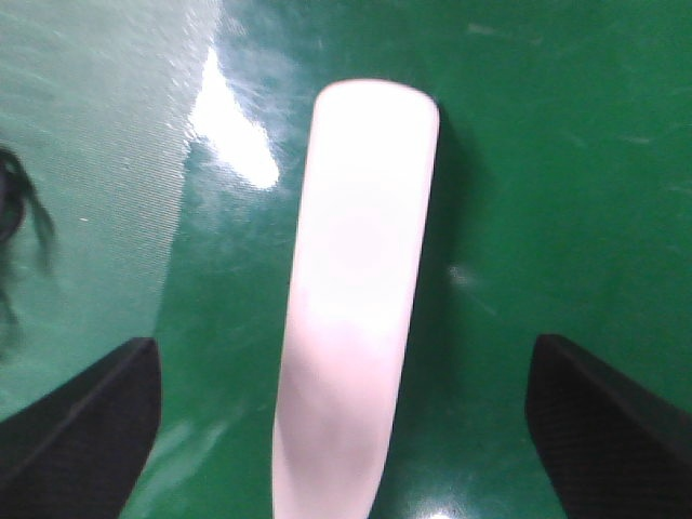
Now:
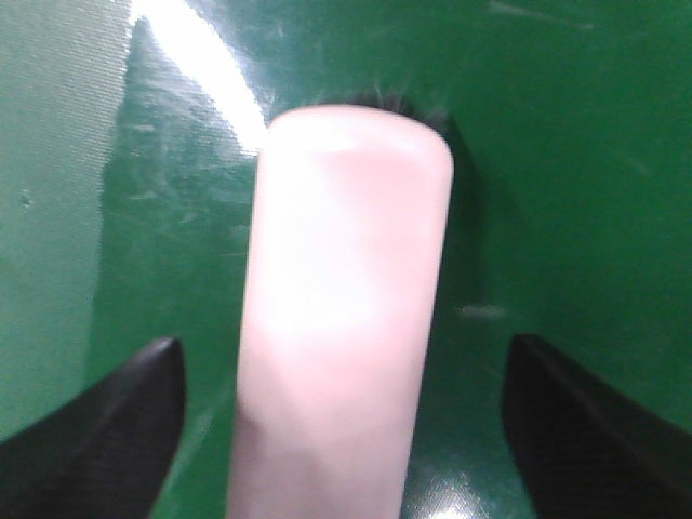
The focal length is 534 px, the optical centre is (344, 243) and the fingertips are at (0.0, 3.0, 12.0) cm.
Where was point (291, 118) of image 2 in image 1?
[333, 88]
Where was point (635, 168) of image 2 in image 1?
[574, 142]
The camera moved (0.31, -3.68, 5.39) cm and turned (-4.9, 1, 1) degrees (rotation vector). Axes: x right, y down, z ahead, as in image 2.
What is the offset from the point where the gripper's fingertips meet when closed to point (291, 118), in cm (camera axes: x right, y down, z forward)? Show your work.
In image 1: (333, 88)
Lens distortion: small
Without the rotation = (333, 88) rotated by (4.9, -1, -1) degrees = (320, 37)
Disparity in y = 37 − 118 = -81 px
Pixels from centre = 37 − 243 = -206 px
Depth = (focal length × move down − pixels from centre × move ahead) ÷ disparity = (534 × (-3.68) − (-206) × 5.39) ÷ (-81) = (-1965.12 − (-1110.34)) ÷ (-81) = -854.78 ÷ (-81) = 10.6 cm
Right of the camera = (x − centre x) × depth ÷ focal length = (291 − 344) × 10.6 ÷ 534 = -1.1 cm
Down from the camera = (y − centre y) × depth ÷ focal length = (118 − 243) × 10.6 ÷ 534 = -2.5 cm
From the fingertips = (right, down, depth) − fingertips = (-1.1, -2.5, 10.6) − (0.0, 3.0, 12.0) = (-1.1, -5.5, -1.4) cm
If I closed now, would that point be between the fingertips? no
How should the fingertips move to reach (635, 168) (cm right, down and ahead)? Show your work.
In image 1: (574, 142)
Lens distortion: small
Without the rotation = (574, 142) rotated by (4.9, -1, -1) degrees = (565, 91)
Disparity in y = 91 − 168 = -77 px
Pixels from centre = 91 − 243 = -152 px
Depth = (focal length × move down − pixels from centre × move ahead) ÷ disparity = (534 × (-3.68) − (-152) × 5.39) ÷ (-77) = (-1965.12 − (-819.28)) ÷ (-77) = -1145.84 ÷ (-77) = 14.9 cm
Right of the camera = (x − centre x) × depth ÷ focal length = (635 − 344) × 14.9 ÷ 534 = 8.1 cm
Down from the camera = (y − centre y) × depth ÷ focal length = (168 − 243) × 14.9 ÷ 534 = -2.1 cm
From the fingertips = (right, down, depth) − fingertips = (8.1, -2.1, 14.9) − (0.0, 3.0, 12.0) = (8.1, -5.1, 2.9) cm
If I closed now, would that point be between the fingertips? no
